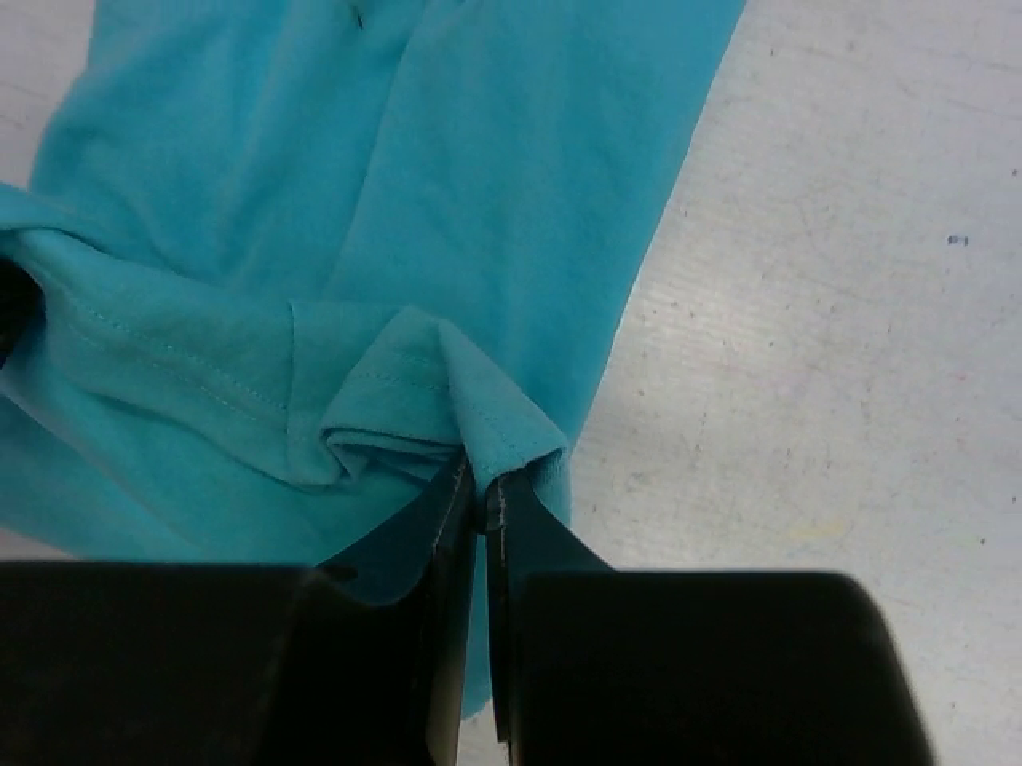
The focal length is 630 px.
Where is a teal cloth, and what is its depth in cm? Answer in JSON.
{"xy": [331, 238], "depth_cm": 19.4}
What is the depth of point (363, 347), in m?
0.17
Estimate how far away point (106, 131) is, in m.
0.19
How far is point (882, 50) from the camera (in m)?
0.20
